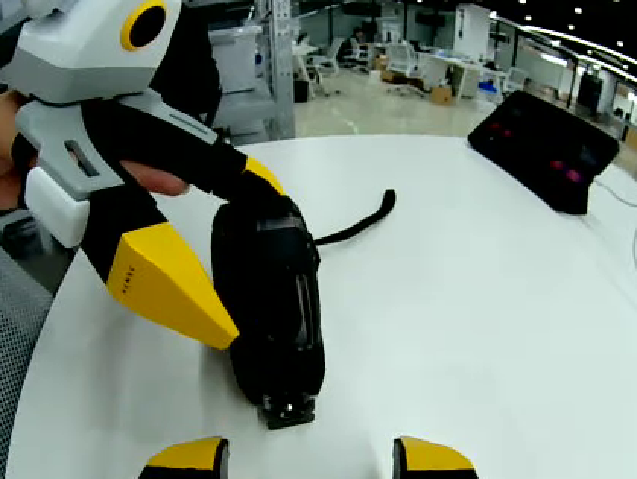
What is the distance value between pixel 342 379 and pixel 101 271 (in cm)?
13.3

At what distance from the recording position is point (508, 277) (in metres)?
0.230

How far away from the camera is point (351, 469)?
124 mm

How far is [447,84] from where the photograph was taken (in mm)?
3752

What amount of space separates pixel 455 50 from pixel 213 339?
5725mm

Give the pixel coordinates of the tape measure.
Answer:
(269, 306)

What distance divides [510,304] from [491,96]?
4867 mm

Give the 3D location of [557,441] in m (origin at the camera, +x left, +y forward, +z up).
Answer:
(-0.141, 0.120, -0.111)

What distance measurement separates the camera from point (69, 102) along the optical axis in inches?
4.00

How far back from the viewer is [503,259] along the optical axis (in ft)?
0.815

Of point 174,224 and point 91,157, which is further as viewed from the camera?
point 174,224

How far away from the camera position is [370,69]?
4692mm

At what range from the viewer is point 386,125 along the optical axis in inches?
112.08

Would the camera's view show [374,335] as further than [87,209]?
Yes

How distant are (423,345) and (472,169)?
305 millimetres

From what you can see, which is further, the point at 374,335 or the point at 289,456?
the point at 374,335

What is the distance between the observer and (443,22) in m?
4.467

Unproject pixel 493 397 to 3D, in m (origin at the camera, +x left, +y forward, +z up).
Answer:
(-0.103, 0.150, -0.088)
